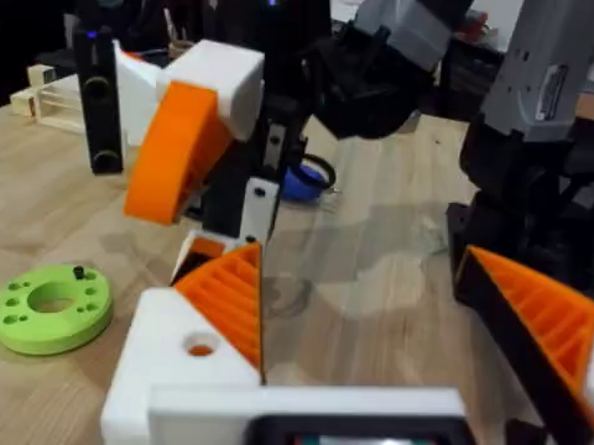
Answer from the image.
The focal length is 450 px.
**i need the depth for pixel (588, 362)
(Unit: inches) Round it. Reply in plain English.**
The camera sees pixel (588, 362) at a depth of 6 in.

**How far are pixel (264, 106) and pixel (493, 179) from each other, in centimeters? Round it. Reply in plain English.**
Taking depth into account, pixel (264, 106) and pixel (493, 179) are 28 cm apart.

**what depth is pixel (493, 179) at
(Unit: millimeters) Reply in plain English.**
The camera is separated from pixel (493, 179) by 436 mm.

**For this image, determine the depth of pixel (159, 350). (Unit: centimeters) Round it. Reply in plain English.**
Seen from the camera, pixel (159, 350) lies at a depth of 13 cm.

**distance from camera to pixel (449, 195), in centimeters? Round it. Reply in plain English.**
The camera is separated from pixel (449, 195) by 64 cm.

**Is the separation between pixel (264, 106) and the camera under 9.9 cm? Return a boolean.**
False

